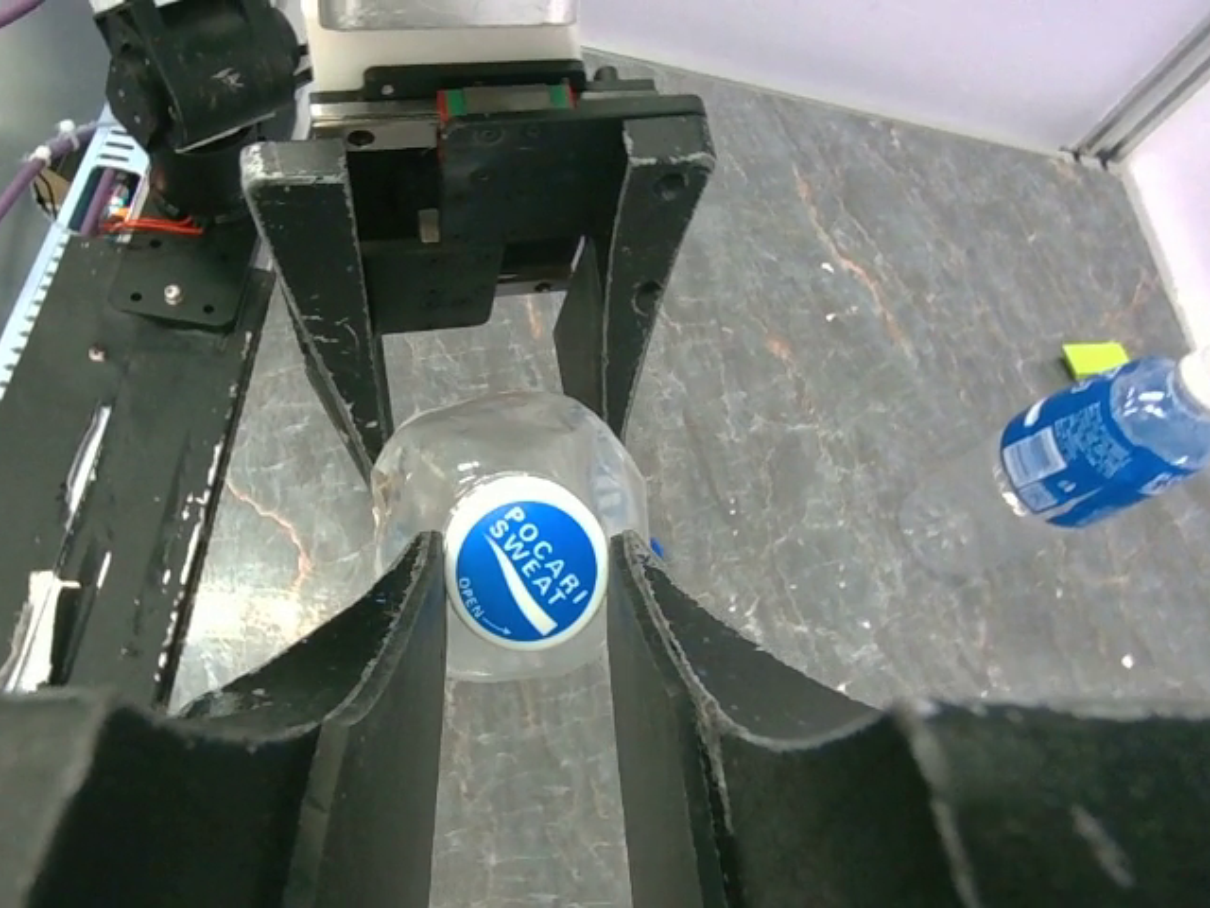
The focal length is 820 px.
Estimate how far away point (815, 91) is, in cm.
72.0
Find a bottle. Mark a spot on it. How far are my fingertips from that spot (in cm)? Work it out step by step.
Where the fingertips would meet: pixel (529, 549), depth ≈ 15.0 cm
Bottle: pixel (1118, 436), depth ≈ 36.4 cm
Ahead = object depth - fingertip depth = 36.4 - 15.0 = 21.4 cm
Right of the fingertips ≈ 26.2 cm
Down from the fingertips ≈ -2.6 cm
Distance = √(ahead² + right² + down²) = √(21.4² + 26.2² + (-2.6)²) = 33.9 cm
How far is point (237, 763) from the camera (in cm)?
3.3
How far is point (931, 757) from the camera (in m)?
0.03
